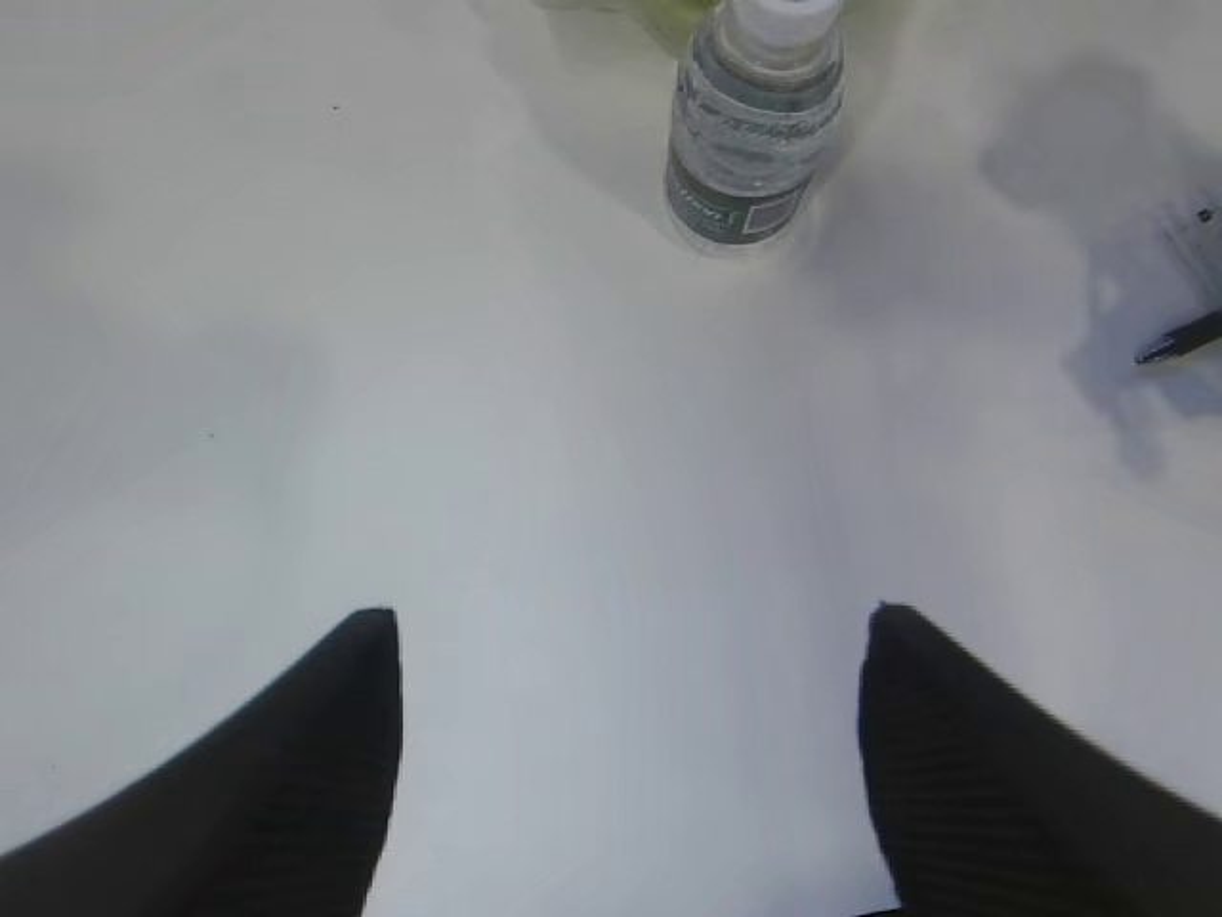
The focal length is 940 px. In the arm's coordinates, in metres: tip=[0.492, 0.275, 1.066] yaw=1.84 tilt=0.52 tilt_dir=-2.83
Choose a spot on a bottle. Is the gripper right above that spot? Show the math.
Bottle: at (760, 71)
Where the gripper would land: (634, 601)
Gap right in the picture ≈ 0.038 m
Gap up in the picture ≈ 0.166 m
Picture right, in the arm's axes = (cos(yaw), sin(yaw)) = (cos(1.84), sin(1.84)) = (-0.266, 0.964)
Picture up, in the arm's axes = (-sin(yaw), cos(yaw)) = (-0.964, -0.266)
Move = gap right * picture right + gap up * picture up = 0.038 * (-0.266, 0.964) + 0.166 * (-0.964, -0.266) = (-0.170, -0.008) m
New position = tip + move = (0.492, 0.275) + (-0.170, -0.008) = (0.322, 0.267) m
Distance to move = sqrt((-0.170)^2 + (-0.008)^2) = 0.170 m
Lined up (within 0.02 m)? 0.170 >= 0.02, so no
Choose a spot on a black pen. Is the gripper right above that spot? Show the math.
Black pen: at (1180, 342)
Where the gripper would land: (634, 601)
Gap right in the picture ≈ 0.238 m
Gap up in the picture ≈ 0.116 m
Picture right, in the arm's axes = (cos(yaw), sin(yaw)) = (cos(1.84), sin(1.84)) = (-0.266, 0.964)
Picture up, in the arm's axes = (-sin(yaw), cos(yaw)) = (-0.964, -0.266)
Move = gap right * picture right + gap up * picture up = 0.238 * (-0.266, 0.964) + 0.116 * (-0.964, -0.266) = (-0.175, 0.199) m
New position = tip + move = (0.492, 0.275) + (-0.175, 0.199) = (0.317, 0.474) m
Distance to move = sqrt((-0.175)^2 + 0.199^2) = 0.265 m
Lined up (within 0.02 m)? 0.265 >= 0.02, so no
